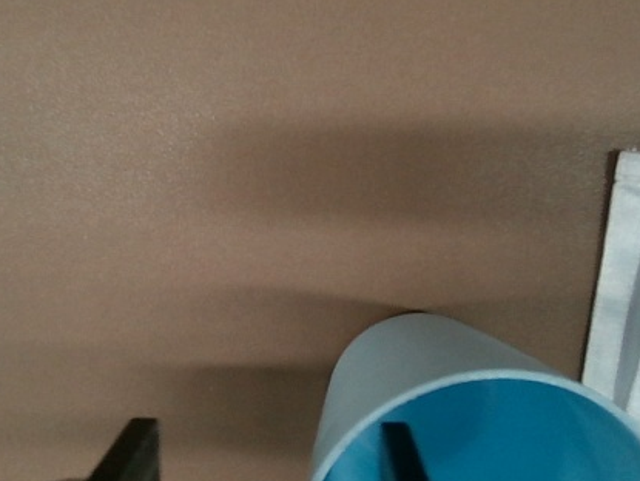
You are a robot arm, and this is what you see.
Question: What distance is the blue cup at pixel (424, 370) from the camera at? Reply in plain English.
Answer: Seen from the camera, the blue cup at pixel (424, 370) lies at a depth of 12.2 cm.

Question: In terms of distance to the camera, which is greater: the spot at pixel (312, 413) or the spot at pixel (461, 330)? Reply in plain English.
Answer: For the spot at pixel (312, 413) versus the spot at pixel (461, 330), the deeper object is the spot at pixel (312, 413).

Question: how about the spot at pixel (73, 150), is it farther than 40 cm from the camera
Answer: no

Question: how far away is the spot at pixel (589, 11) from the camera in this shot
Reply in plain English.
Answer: The spot at pixel (589, 11) appears at a camera distance of 18.4 cm.

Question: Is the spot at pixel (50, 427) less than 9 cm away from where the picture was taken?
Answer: no

